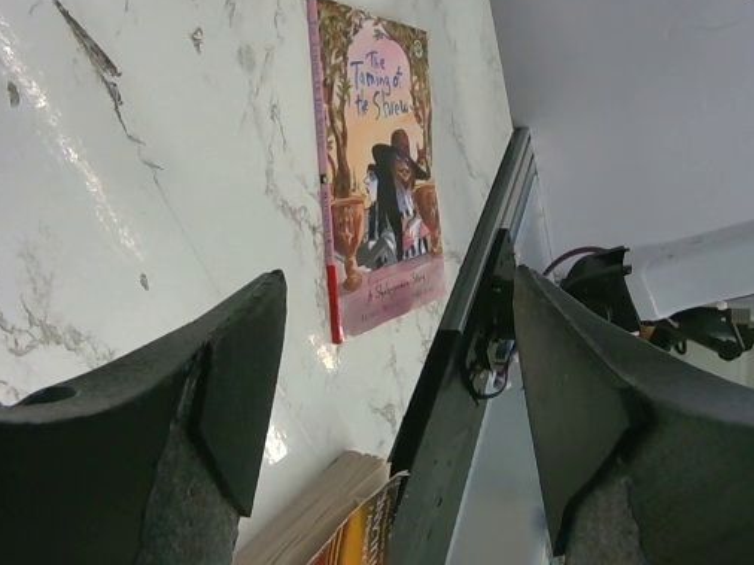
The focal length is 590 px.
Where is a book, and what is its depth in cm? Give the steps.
Position in the image: (371, 58)
Opposite edges: (366, 13), (388, 319)
Span in the image = sqrt((388 - 366)**2 + (319 - 13)**2) = 307 px
Actual span ~ 19.6 cm
Distance = focal length * actual span / span in the image = 590 * 19.6 / 307 = 37.7 cm
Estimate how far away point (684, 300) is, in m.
0.517
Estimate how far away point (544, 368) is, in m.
0.115
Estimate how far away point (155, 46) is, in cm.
22.5
